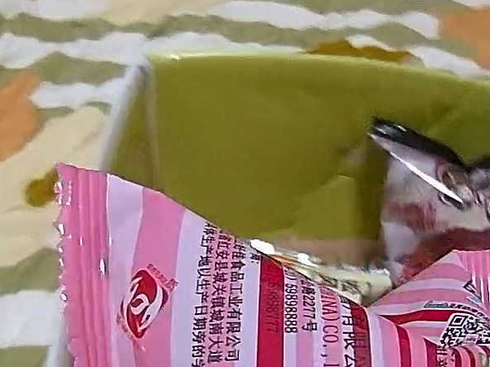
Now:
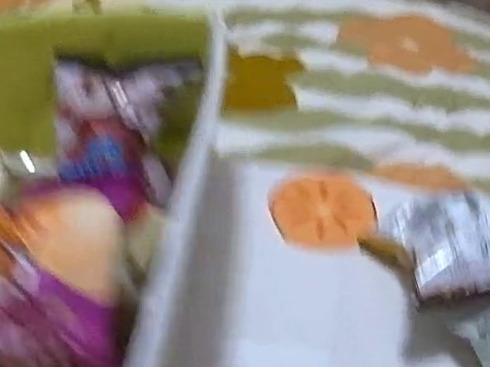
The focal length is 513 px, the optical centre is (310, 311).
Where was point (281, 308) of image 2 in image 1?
out of view
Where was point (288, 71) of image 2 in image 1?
hidden
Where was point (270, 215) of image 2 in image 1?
out of view
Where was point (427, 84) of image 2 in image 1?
out of view
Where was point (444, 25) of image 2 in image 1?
out of view
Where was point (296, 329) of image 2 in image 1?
out of view
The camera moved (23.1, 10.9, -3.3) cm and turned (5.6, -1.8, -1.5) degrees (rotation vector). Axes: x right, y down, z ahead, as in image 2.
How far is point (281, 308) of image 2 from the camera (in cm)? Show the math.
In image 1: out of view, so can't triangulate
Depth by eye ~ 32.1 cm
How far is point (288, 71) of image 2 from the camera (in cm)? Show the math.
In image 1: hidden, so can't triangulate
Depth by eye ~ 81.1 cm
